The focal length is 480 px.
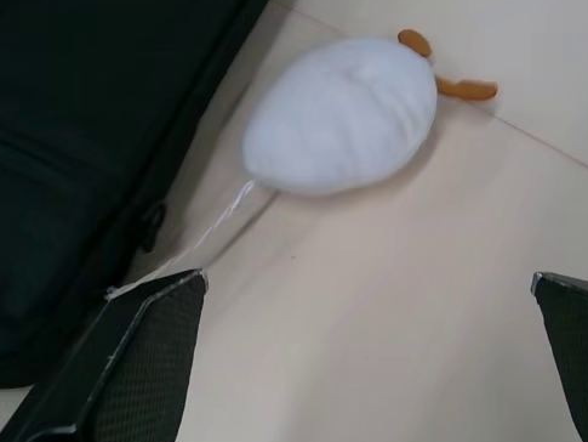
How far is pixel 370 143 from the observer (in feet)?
0.707

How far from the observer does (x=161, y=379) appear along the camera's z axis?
0.075m

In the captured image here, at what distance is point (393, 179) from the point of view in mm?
224

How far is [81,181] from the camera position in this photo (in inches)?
7.53

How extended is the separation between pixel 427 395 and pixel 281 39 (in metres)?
0.200

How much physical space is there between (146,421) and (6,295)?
137 mm

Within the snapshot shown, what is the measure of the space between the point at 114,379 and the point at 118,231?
0.490 feet

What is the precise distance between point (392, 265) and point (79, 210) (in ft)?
0.420

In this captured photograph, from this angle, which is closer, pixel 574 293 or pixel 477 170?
pixel 574 293

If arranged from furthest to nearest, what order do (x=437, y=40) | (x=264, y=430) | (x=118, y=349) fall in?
(x=437, y=40), (x=264, y=430), (x=118, y=349)

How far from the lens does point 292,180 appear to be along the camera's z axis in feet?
0.706

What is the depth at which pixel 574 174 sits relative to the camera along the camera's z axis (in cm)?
22.1

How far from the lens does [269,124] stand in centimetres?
21.8

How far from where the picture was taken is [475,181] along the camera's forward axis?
0.222 metres

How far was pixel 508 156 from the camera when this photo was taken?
0.228m

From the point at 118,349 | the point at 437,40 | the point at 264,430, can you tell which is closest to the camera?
the point at 118,349

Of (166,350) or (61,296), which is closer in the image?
(166,350)

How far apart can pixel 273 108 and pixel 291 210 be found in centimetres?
4.7

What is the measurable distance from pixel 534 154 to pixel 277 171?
0.127 metres

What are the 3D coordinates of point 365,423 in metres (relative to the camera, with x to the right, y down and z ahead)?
(0.027, 0.076, 0.173)

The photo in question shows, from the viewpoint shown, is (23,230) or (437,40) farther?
(437,40)

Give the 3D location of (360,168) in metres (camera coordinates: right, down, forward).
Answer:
(0.030, -0.024, 0.216)

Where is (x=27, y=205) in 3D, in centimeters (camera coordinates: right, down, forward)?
(-10.0, -0.6, 18.7)
